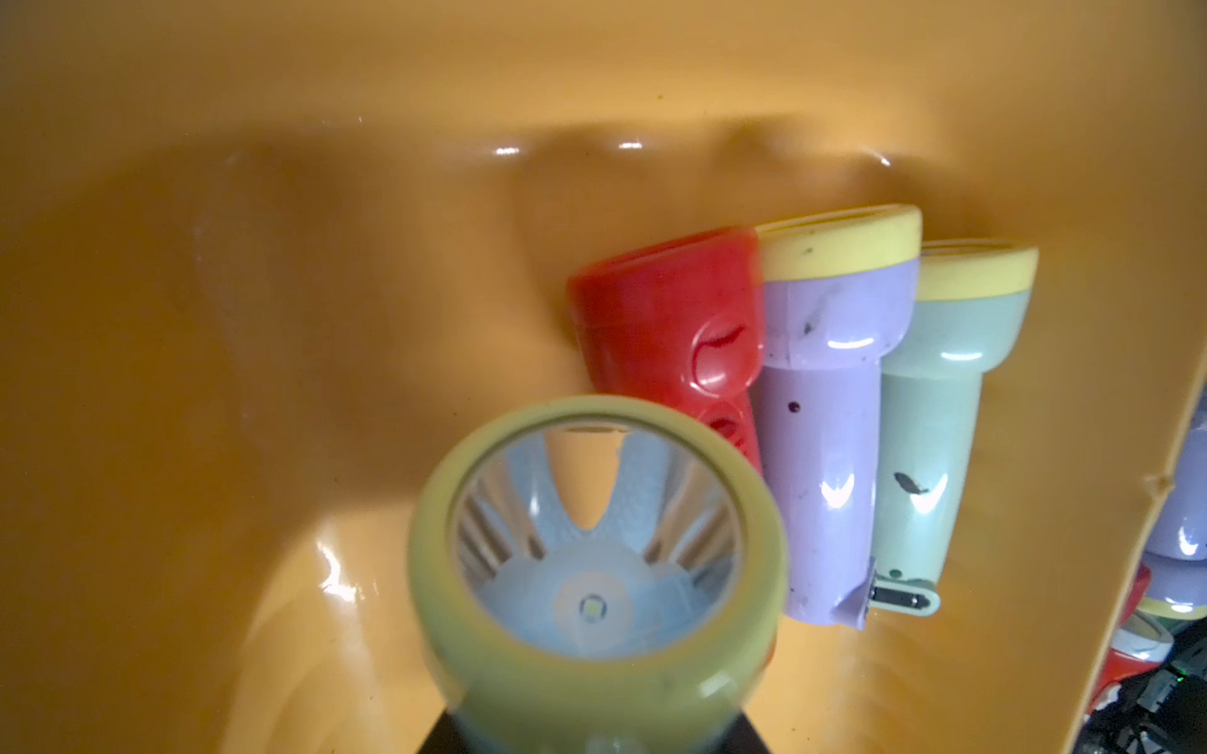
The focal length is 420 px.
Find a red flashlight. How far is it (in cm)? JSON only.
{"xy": [668, 305], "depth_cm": 8.7}
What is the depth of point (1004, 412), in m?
0.142
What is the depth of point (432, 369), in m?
0.113
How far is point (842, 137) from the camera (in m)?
0.131
